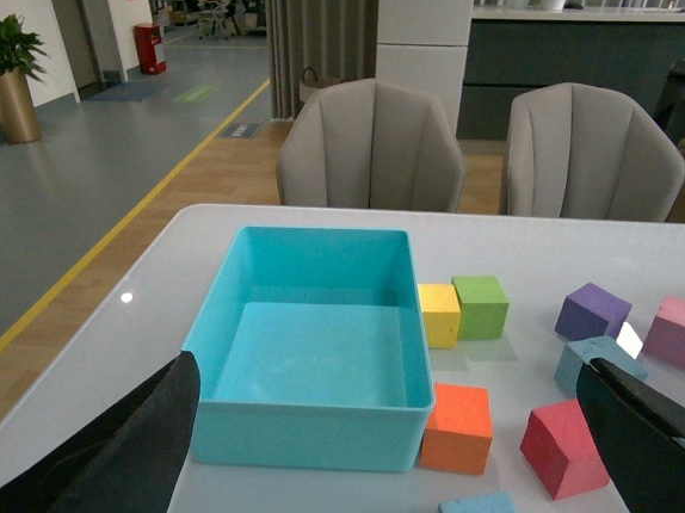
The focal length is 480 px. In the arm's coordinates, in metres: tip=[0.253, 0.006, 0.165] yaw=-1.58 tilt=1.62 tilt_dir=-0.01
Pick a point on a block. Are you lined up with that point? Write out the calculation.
Block: at (559, 446)
Going straight down, the gripper lands: below the picture
Gap right in the picture ≈ 0.187 m
Gap up in the picture ≈ 0.216 m
Picture right, in the arm's axes = (cos(yaw), sin(yaw)) = (cos(-1.58), sin(-1.58)) = (-0.009, -1.000)
Picture up, in the arm's axes = (-sin(yaw), cos(yaw)) = (1.000, -0.009)
Move = gap right × picture right + gap up × picture up = 0.187 × (-0.009, -1.000) + 0.216 × (1.000, -0.009) = (0.214, -0.189) m
New position = tip + move = (0.253, 0.006) + (0.214, -0.189) = (0.467, -0.183) m
Length of the move = √(0.214² + (-0.189)²) = 0.286 m
Lined up (within 0.02 m)? 0.286 ≥ 0.02, so no
